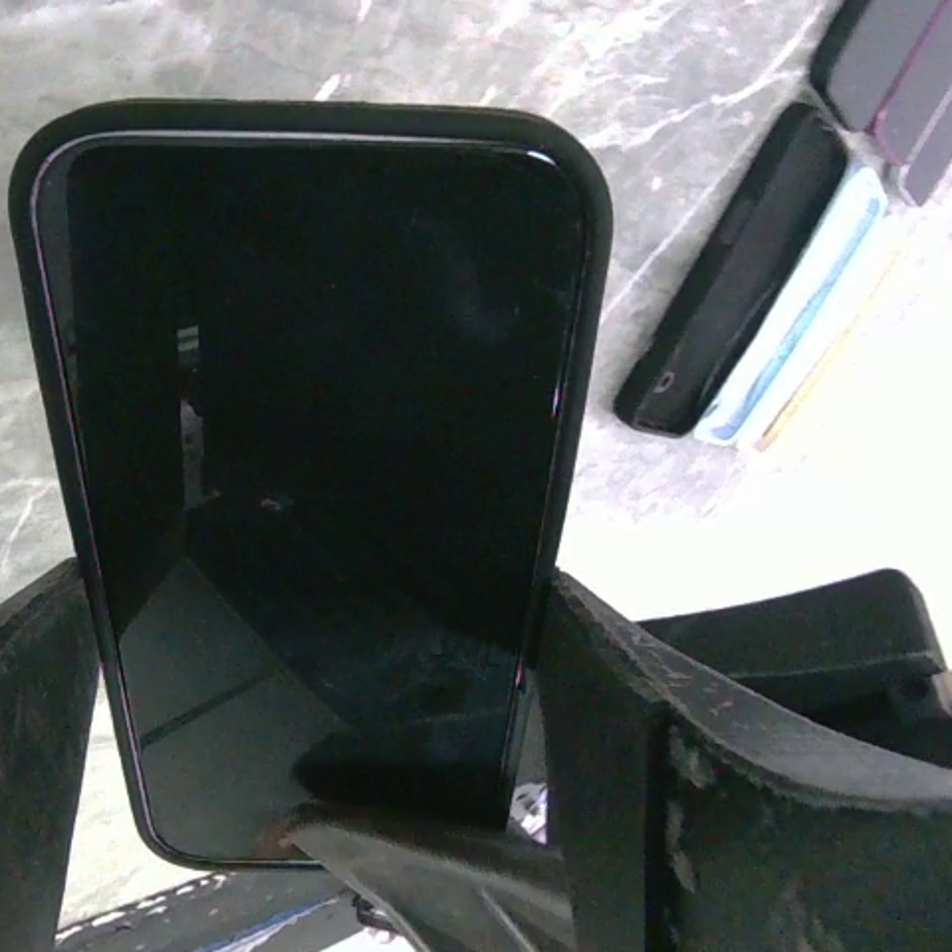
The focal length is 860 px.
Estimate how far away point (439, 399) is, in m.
0.118
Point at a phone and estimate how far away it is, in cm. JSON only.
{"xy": [314, 266], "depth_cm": 10.8}
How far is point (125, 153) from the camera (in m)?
0.101
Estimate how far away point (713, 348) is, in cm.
41.5
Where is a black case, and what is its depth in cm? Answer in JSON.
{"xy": [752, 248], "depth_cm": 38.0}
